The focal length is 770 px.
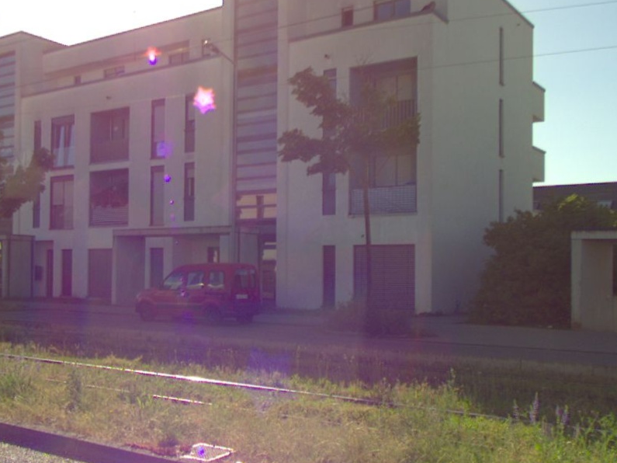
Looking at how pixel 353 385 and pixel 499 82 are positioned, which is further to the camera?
pixel 499 82

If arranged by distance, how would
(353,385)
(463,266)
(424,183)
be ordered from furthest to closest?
1. (463,266)
2. (424,183)
3. (353,385)

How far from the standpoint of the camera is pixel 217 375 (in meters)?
10.9

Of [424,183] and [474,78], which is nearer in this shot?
[424,183]

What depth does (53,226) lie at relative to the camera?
1417 inches

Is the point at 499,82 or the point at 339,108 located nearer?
the point at 339,108

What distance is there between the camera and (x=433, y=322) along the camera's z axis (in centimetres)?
2358

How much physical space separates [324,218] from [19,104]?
18.2 m

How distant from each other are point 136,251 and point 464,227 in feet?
40.5

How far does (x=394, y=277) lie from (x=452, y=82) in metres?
6.93

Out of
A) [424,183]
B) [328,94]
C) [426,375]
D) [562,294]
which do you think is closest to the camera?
[426,375]

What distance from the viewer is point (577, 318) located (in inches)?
855

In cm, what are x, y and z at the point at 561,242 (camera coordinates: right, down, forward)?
(703, 33, 2363)

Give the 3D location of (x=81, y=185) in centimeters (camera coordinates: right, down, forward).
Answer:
(-1052, -212, 3489)

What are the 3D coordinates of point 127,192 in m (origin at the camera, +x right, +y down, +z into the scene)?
(-7.92, -1.70, 33.26)

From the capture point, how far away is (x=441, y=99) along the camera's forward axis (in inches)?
1080

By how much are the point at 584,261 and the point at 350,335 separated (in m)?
6.76

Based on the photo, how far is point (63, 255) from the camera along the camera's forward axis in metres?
35.5

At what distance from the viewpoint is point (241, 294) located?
21491 millimetres

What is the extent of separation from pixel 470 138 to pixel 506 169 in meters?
4.37

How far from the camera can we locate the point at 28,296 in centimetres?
3368

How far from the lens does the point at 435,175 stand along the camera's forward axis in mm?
26833

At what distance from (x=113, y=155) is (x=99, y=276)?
5348 millimetres
